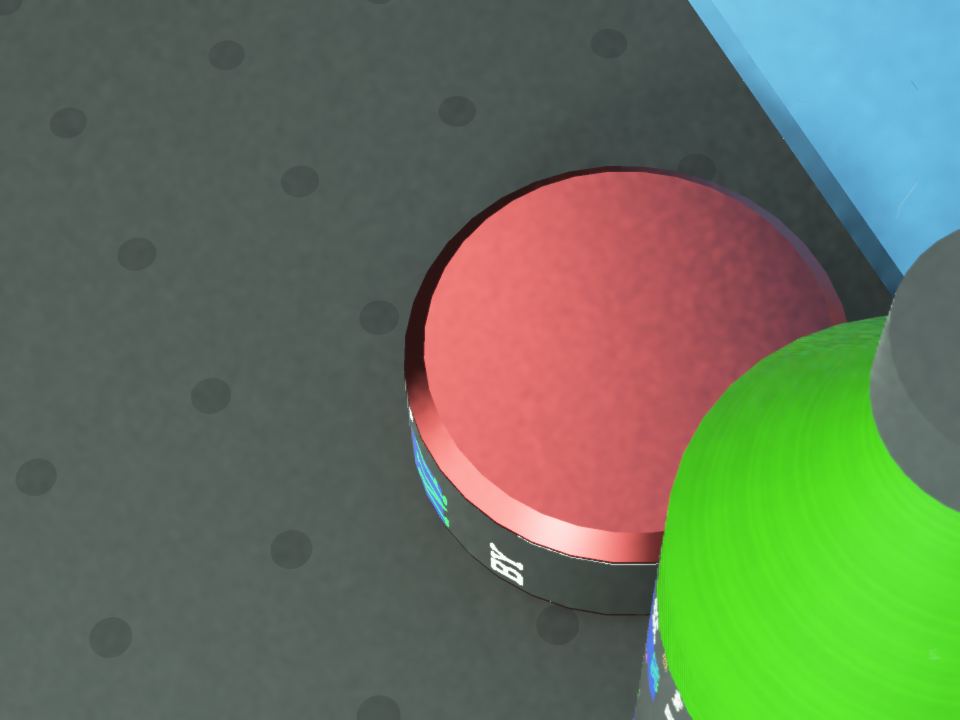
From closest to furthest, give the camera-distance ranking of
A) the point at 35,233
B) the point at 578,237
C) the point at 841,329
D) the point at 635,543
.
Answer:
the point at 841,329
the point at 635,543
the point at 578,237
the point at 35,233

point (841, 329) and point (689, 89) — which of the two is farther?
point (689, 89)

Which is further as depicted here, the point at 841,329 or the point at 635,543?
the point at 635,543

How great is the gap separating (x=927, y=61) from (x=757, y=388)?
0.200 meters

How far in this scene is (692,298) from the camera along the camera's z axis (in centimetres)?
37.5

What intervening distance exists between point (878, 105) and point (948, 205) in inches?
1.11

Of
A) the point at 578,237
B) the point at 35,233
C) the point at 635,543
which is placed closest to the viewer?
the point at 635,543

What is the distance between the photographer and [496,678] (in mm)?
377

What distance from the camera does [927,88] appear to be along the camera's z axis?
0.427 metres

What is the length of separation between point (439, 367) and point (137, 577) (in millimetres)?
75

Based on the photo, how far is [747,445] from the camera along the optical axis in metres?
0.243

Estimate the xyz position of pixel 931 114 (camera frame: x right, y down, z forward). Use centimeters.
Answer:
(9.7, -5.3, 42.4)

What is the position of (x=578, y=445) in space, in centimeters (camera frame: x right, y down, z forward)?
(1.8, 1.6, 36.1)

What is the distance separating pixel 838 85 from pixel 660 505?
0.121 metres

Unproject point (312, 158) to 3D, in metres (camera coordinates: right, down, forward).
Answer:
(-0.037, -0.044, 0.434)

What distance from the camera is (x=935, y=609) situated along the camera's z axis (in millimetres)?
220

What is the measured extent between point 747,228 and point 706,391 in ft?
0.120

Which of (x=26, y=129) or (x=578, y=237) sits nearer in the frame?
(x=578, y=237)

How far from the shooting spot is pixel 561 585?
37.0 centimetres

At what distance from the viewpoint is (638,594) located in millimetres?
368

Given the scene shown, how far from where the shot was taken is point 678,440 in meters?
0.361

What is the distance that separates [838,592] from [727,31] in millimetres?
235

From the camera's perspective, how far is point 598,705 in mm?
374
